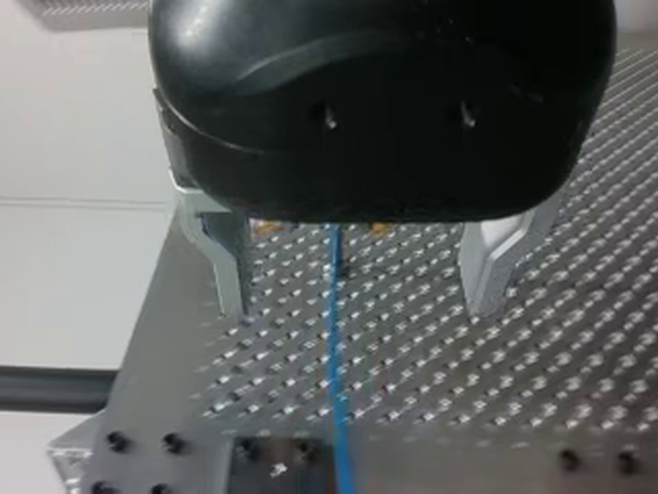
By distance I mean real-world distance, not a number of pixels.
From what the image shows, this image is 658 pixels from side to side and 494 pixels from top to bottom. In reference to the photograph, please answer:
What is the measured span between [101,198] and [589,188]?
4.439 ft

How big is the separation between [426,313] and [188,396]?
166 millimetres

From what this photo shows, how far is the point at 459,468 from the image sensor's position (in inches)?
13.08

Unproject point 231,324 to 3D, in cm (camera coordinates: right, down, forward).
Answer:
(-6.4, 5.1, 40.9)

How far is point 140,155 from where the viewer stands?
5.061 feet

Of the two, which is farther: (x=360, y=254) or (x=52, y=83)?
(x=52, y=83)

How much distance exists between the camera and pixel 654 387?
0.381 metres

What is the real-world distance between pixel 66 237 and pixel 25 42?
45.9cm

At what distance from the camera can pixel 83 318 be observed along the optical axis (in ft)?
4.390

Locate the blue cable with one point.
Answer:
[334, 340]

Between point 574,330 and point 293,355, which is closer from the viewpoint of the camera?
point 293,355

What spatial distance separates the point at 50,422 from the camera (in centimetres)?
115.3

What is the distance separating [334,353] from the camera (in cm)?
39.3

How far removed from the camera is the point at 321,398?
14.36 inches

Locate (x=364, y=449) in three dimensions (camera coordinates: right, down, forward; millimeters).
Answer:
(20, 110, 338)

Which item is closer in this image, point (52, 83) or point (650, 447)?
point (650, 447)

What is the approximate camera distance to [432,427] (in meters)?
0.352

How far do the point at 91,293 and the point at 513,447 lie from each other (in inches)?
48.32
